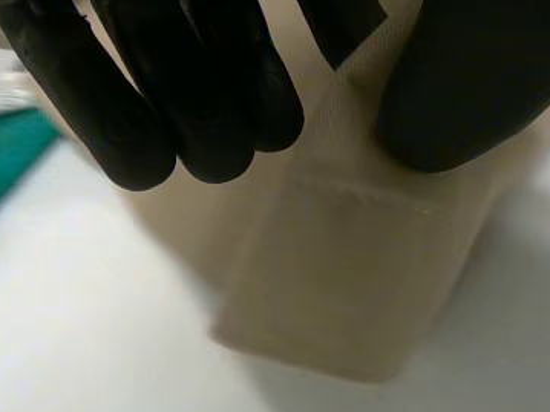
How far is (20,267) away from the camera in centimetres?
26.2

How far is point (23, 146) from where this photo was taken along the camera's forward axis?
0.310 meters

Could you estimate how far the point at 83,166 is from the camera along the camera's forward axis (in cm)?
28.0

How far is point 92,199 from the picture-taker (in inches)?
10.39

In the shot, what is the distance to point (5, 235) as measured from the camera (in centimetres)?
27.8
